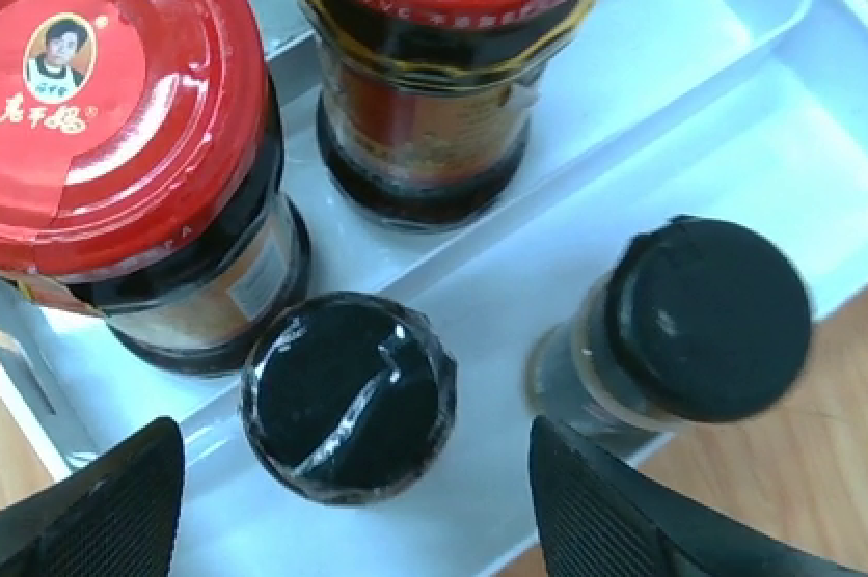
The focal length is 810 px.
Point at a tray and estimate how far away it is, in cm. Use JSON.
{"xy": [734, 86], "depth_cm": 27.0}
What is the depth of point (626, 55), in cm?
27.5
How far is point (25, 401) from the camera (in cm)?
21.9
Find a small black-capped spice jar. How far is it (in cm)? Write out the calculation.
Position in the image: (351, 376)
Opposite edges: (241, 398), (455, 398)
Size in the image = 455 - 241 = 214 px
Physical size ≈ 4.0 cm
Distance = focal length * physical size / size in the image = 810 * 4.0 / 214 = 15.1 cm
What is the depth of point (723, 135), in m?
0.270
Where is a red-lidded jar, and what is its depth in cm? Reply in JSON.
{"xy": [73, 111], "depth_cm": 12.8}
